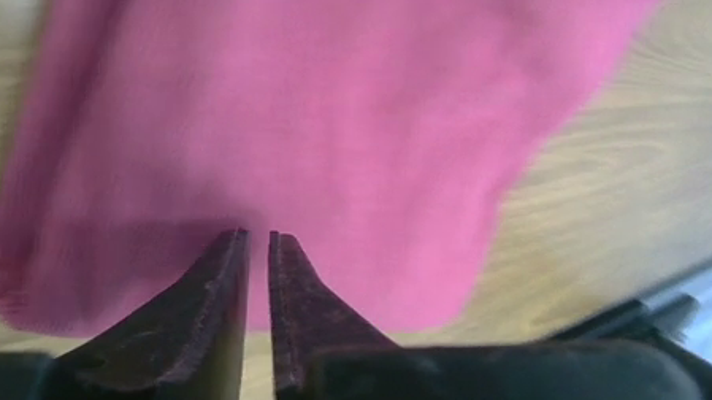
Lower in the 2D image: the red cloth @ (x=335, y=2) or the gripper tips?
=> The gripper tips are lower in the 2D image.
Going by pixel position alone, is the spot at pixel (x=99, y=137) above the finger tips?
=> Yes.
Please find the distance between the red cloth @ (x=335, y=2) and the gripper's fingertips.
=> That's about 6.8 cm.
